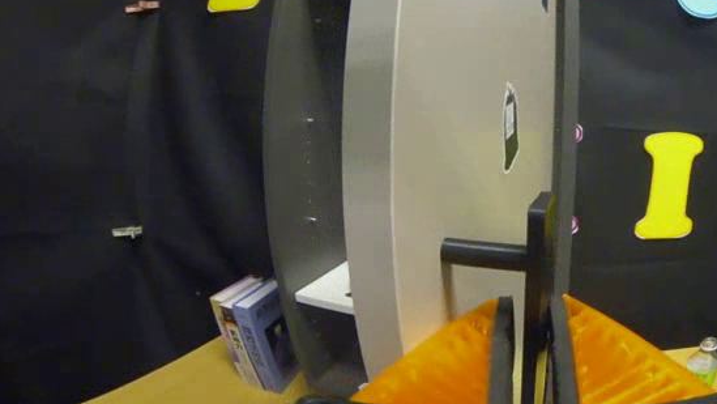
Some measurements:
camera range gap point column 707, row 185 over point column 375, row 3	67.0cm.
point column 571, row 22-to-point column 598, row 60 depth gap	49.8cm.
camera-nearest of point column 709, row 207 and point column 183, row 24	Point column 709, row 207.
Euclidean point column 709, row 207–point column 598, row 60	51.2cm.
